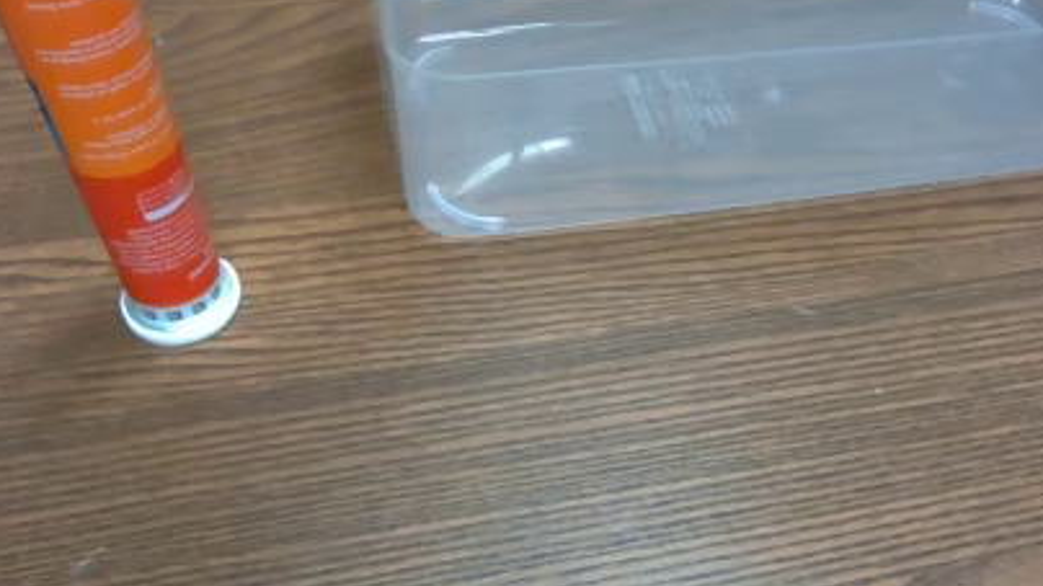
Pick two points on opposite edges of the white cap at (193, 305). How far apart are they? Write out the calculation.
Actual span: about 3.3 cm
Endpoints: (129, 327), (242, 289)
Apparent span = sqrt((242 - 129)^2 + (327 - 289)^2) = 119 px
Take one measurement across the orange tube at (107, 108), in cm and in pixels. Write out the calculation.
Actual span: about 2.5 cm
Endpoints: (55, 130), (162, 85)
Apparent span = sqrt((162 - 55)^2 + (130 - 85)^2) = 116 px
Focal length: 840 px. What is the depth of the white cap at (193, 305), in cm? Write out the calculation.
Distance = focal length * actual span / apparent span = 840 * 3.3 / 119 = 23.3 cm
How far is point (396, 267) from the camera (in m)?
0.266
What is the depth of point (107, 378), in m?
0.236
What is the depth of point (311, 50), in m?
0.329
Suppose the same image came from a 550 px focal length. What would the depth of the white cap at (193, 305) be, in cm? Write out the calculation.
Distance = focal length * actual span / apparent span = 550 * 3.3 / 119 = 15.3 cm
